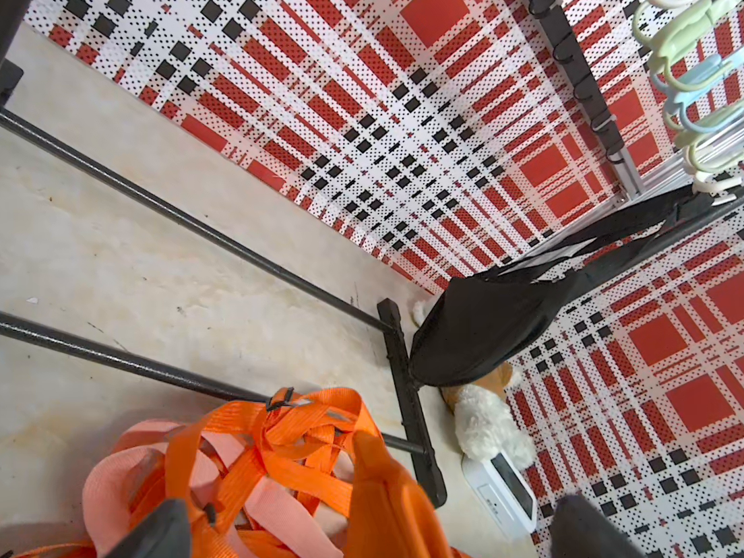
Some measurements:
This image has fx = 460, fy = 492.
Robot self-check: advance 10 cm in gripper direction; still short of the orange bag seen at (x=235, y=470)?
yes

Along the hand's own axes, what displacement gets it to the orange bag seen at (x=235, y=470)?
left by 10.2 cm; down by 19.8 cm; forward by 18.0 cm

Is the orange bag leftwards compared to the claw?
yes

